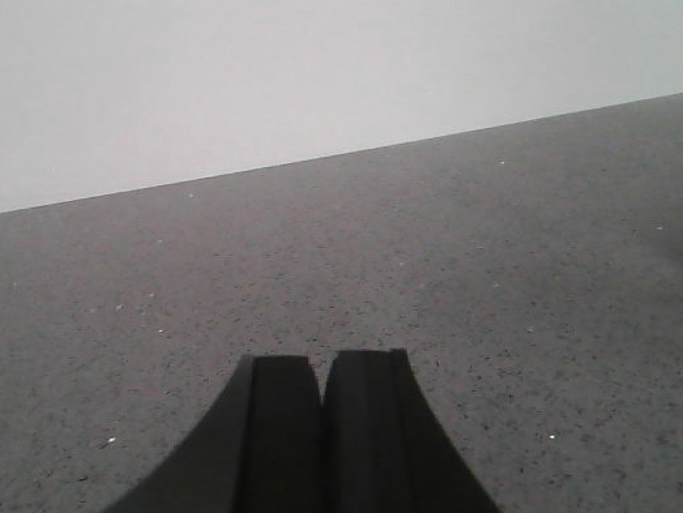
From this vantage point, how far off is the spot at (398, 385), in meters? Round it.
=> 0.10
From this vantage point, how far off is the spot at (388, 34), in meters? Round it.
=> 0.63
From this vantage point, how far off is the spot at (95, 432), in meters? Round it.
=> 0.29
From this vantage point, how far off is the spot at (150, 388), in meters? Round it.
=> 0.32
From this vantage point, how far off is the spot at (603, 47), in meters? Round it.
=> 0.66
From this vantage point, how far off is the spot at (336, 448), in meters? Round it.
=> 0.08
